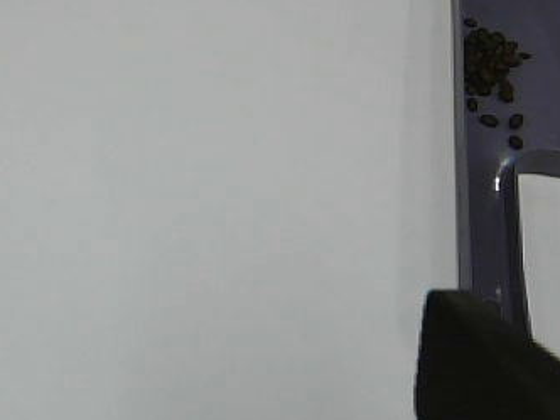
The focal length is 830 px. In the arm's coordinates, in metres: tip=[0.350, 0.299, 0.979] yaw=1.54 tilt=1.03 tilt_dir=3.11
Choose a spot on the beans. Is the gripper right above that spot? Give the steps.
Beans: pixel (490, 66)
Where the gripper would land: below the image
Error right in the image ≈ 0.193 m
Error up in the image ≈ 0.305 m
Image right, in the arm's axes = (cos(yaw), sin(yaw)) = (cos(1.54), sin(1.54)) = (0.031, 1.000)
Image up, in the arm's axes = (-sin(yaw), cos(yaw)) = (-1.000, 0.031)
Move = error right × image right + error up × image up = 0.193 × (0.031, 1.000) + 0.305 × (-1.000, 0.031) = (-0.299, 0.202) m
New position = tip + move = (0.350, 0.299) + (-0.299, 0.202) = (0.051, 0.501) m
Length of the move = √((-0.299)² + 0.202²) = 0.361 m
Lined up (within 0.02 m)? 0.361 ≥ 0.02, so no
